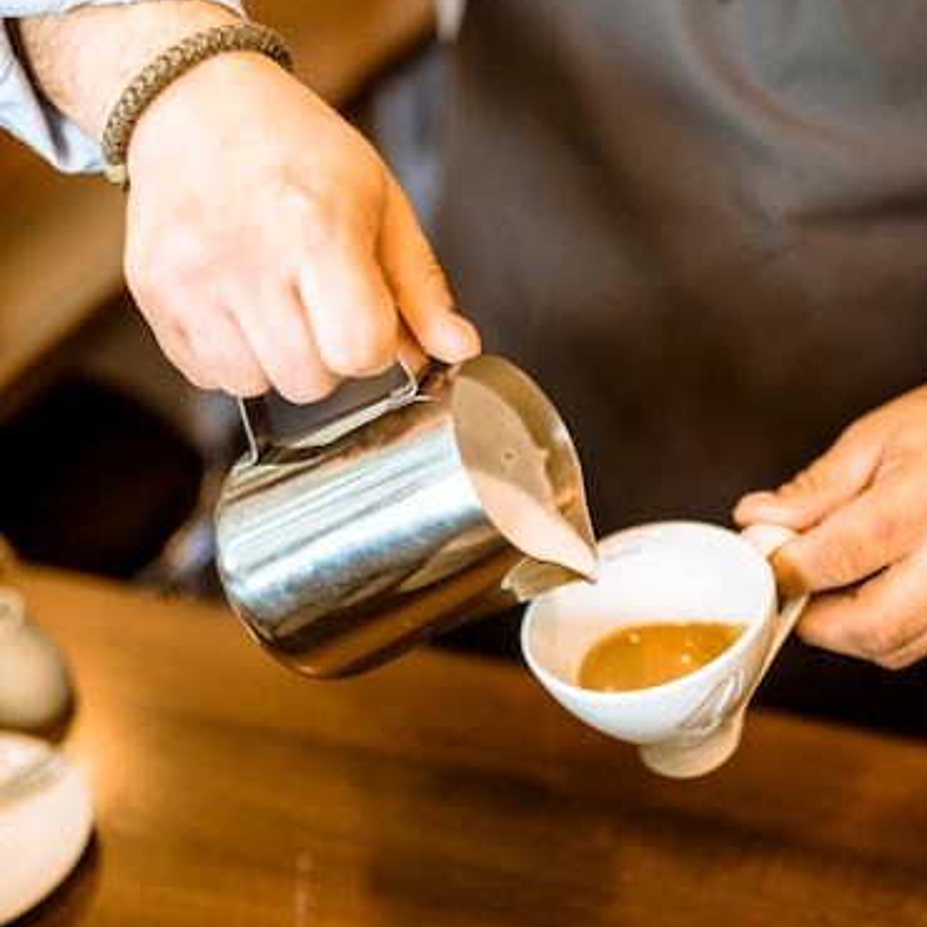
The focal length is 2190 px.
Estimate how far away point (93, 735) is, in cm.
84.3
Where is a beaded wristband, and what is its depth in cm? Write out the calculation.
Pixel: (171, 73)
Edges: (103, 141), (256, 23)
Span in the image = sqrt((256 - 103)^2 + (141 - 23)^2) = 193 px
True span ≈ 6.1 cm
Depth = focal length * true span / span in the image = 2190 * 6.1 / 193 = 69.2 cm
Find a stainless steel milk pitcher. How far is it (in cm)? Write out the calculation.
Pixel: (402, 514)
Edges: (226, 585), (572, 449)
Span in the image = sqrt((572 - 226)^2 + (585 - 449)^2) = 372 px
True span ≈ 11.5 cm
Depth = focal length * true span / span in the image = 2190 * 11.5 / 372 = 67.7 cm
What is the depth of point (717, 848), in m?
0.78
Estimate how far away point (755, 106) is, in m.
0.89
